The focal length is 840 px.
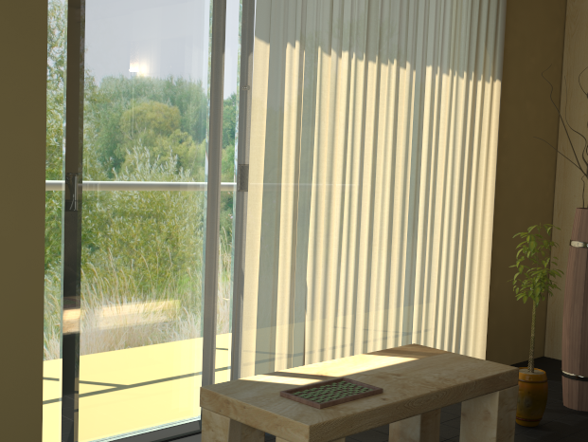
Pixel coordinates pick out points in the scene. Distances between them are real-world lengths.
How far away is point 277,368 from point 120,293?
75 centimetres

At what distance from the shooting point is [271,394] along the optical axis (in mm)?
2704

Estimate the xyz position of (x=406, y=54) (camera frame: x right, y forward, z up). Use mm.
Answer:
(530, 3935, 781)

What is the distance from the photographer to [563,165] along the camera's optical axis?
16.4 ft

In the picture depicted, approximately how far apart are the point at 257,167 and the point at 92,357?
96 cm

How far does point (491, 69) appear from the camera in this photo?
175 inches

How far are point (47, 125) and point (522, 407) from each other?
2319 millimetres

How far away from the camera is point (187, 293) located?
345cm

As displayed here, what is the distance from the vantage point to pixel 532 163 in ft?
15.9

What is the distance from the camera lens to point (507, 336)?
4.83 meters

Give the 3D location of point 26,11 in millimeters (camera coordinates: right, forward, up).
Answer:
(-850, 2722, 664)

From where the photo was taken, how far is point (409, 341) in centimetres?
412

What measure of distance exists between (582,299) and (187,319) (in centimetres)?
187

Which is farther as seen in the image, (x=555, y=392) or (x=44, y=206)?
(x=555, y=392)

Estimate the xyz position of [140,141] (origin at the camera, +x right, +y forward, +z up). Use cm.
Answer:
(-58, 324, 30)

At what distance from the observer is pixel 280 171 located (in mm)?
3453

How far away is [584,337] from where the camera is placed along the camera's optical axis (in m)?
3.94

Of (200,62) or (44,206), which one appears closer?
(44,206)

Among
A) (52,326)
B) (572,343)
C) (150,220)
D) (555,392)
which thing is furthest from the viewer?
(555,392)

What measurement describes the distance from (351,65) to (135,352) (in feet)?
5.01

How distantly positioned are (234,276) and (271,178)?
486mm

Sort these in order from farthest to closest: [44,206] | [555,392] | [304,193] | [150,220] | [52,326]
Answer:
[555,392] > [304,193] > [150,220] > [52,326] > [44,206]

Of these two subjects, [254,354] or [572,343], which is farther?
[572,343]
